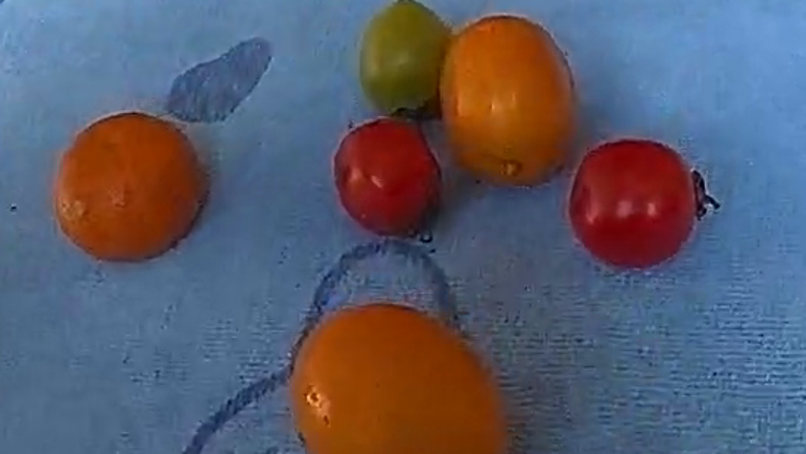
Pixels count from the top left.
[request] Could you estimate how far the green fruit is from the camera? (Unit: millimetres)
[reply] 229 mm
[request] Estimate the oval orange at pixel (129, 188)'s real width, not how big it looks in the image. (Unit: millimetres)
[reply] 40 mm
